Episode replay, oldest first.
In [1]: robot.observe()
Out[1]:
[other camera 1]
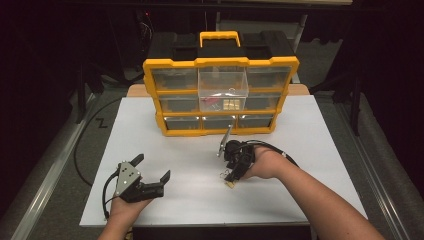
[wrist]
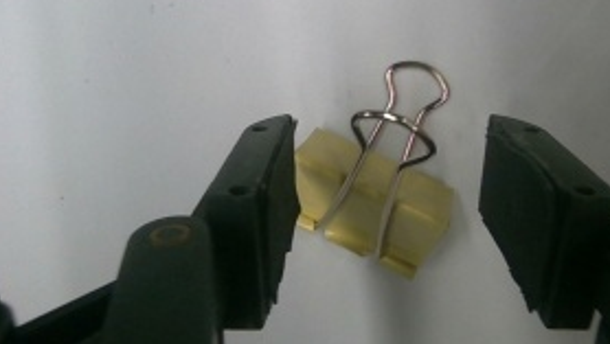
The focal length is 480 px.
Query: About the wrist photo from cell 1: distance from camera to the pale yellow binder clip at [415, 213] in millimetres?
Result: 113 millimeters
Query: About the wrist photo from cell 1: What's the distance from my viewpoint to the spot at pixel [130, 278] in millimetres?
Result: 65 millimeters
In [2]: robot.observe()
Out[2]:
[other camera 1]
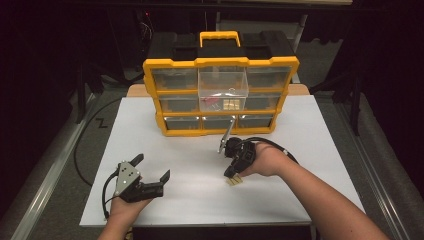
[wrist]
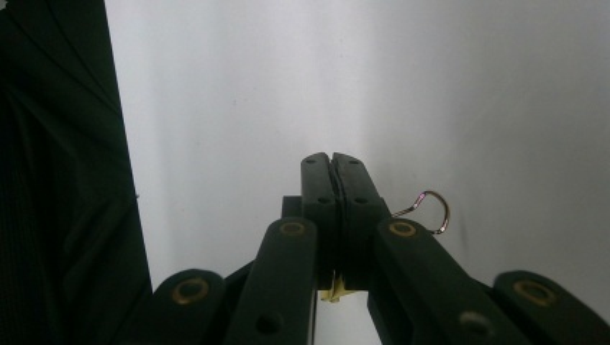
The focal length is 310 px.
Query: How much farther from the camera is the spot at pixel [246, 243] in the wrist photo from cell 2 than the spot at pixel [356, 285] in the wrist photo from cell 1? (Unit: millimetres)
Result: 24 millimeters
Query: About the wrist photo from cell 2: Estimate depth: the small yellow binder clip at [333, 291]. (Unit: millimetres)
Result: 91 millimeters
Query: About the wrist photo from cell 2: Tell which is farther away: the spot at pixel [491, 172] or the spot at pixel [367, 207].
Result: The spot at pixel [491, 172]
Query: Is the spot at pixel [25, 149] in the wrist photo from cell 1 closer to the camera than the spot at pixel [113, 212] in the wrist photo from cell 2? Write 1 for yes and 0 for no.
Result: 1
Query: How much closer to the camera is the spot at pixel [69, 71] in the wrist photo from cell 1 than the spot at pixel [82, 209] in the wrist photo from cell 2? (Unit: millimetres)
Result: 92 millimeters
